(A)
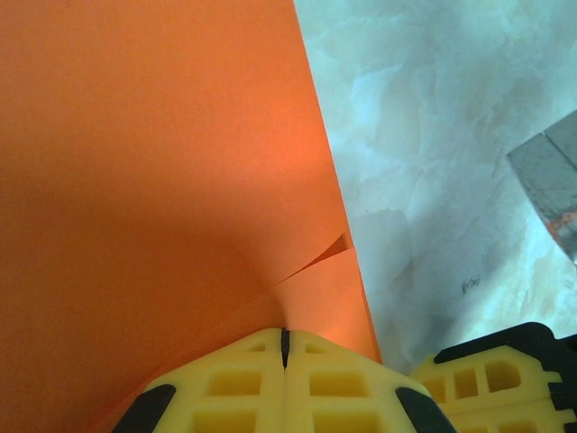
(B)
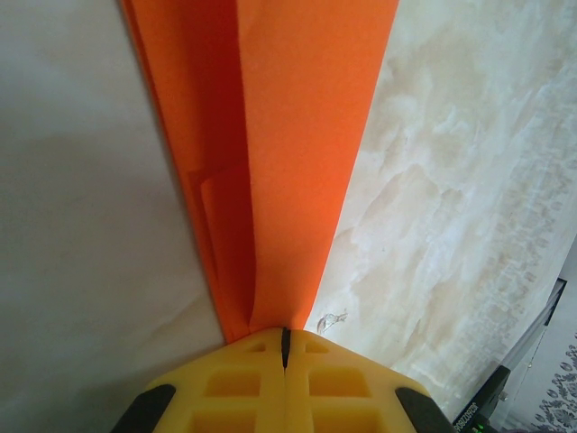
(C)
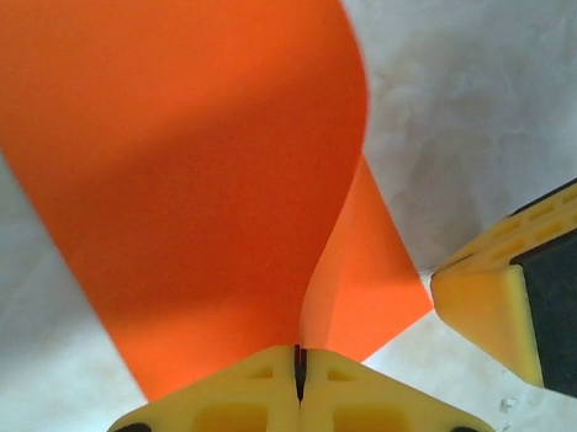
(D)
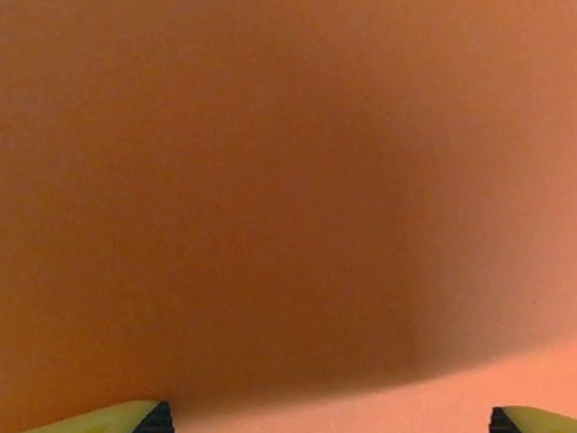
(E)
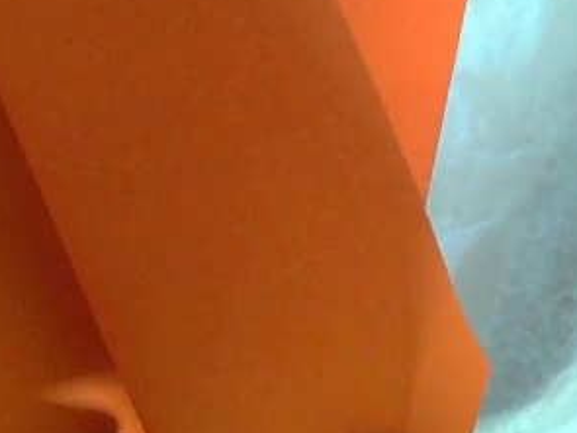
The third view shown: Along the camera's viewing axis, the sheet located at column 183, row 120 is 14.3 centimeters out.
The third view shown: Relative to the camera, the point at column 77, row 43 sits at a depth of 13.1 centimeters.
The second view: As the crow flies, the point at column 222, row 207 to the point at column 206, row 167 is 0.8 centimeters.
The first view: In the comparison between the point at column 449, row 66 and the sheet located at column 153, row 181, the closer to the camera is the sheet located at column 153, row 181.
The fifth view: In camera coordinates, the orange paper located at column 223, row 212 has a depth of 7.5 centimeters.
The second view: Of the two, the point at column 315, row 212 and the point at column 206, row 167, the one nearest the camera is the point at column 206, row 167.
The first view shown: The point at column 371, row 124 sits 10.0 centimeters from the camera.
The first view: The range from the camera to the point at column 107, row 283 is 6.6 centimeters.
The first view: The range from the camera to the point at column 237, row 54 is 7.3 centimeters.
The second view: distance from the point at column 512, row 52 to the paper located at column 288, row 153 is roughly 11.3 centimeters
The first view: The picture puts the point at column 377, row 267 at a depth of 11.4 centimeters.
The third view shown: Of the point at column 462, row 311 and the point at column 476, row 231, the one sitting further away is the point at column 476, row 231.
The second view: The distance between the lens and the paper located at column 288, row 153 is 6.9 centimeters.
